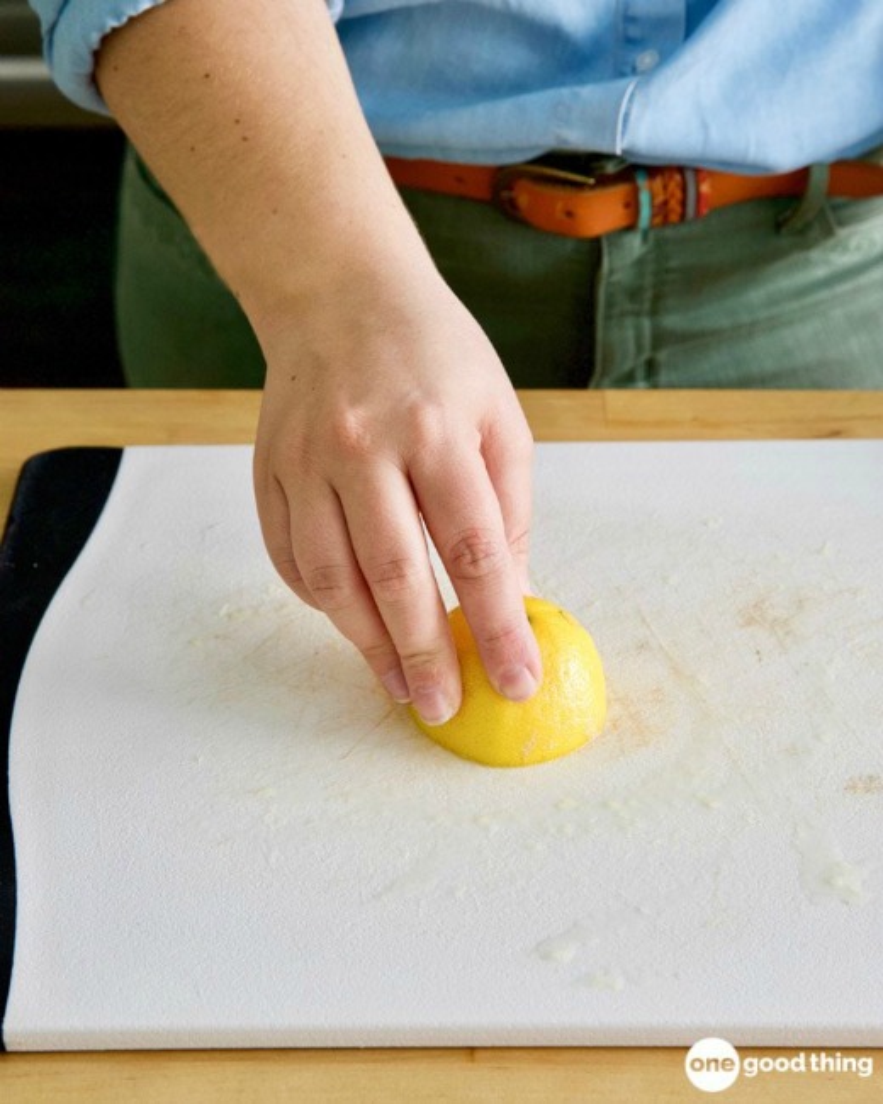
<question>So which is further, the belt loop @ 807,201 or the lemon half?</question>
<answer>The belt loop.</answer>
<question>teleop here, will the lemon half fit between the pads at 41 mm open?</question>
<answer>No.</answer>
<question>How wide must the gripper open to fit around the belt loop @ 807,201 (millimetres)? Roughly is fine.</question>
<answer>11 mm.</answer>
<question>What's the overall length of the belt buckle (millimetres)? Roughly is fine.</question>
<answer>53 mm.</answer>
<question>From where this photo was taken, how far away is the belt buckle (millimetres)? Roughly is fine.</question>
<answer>1032 mm.</answer>
